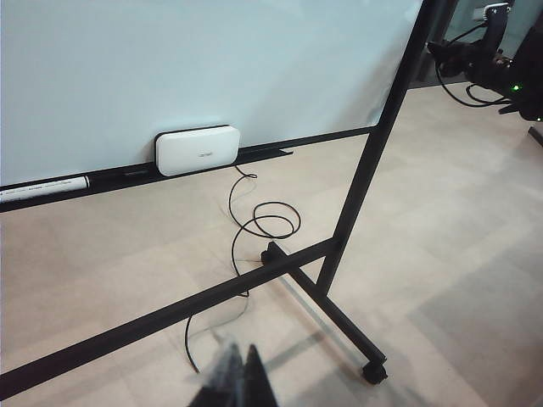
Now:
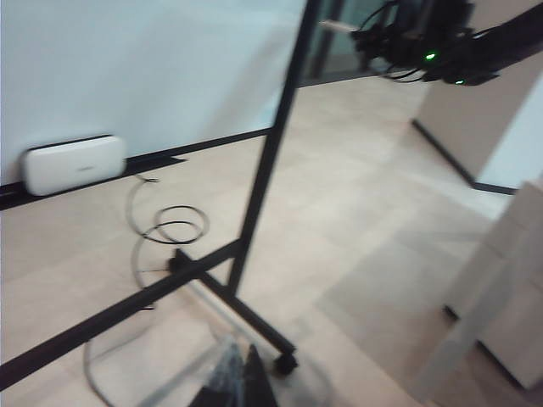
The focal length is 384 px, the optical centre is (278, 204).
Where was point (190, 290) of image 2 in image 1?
[282, 283]
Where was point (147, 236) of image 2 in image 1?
[244, 228]
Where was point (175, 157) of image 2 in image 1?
[282, 149]
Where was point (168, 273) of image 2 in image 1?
[262, 264]
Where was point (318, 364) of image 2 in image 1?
[407, 379]
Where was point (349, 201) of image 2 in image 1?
[452, 211]
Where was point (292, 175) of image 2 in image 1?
[390, 180]
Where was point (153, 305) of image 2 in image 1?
[247, 293]
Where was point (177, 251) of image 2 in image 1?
[271, 244]
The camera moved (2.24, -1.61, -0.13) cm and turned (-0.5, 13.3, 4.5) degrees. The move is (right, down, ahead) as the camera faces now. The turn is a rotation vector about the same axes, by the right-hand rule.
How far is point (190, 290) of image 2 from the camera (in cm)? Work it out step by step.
Match in image 1: (282, 283)
Lens distortion: small
Corrected for the turn = (282, 283) rotated by (0.5, -13.3, -4.5) degrees = (198, 284)
Shift in x = 198 - 190 = 8 px, too small to triangulate
Estimated depth ≈ 130.8 cm
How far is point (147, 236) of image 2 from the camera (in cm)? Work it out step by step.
Match in image 1: (244, 228)
Lens distortion: small
Corrected for the turn = (244, 228) rotated by (0.5, -13.3, -4.5) degrees = (153, 232)
Shift in x = 153 - 147 = 6 px, too small to triangulate
Estimated depth ≈ 147.5 cm
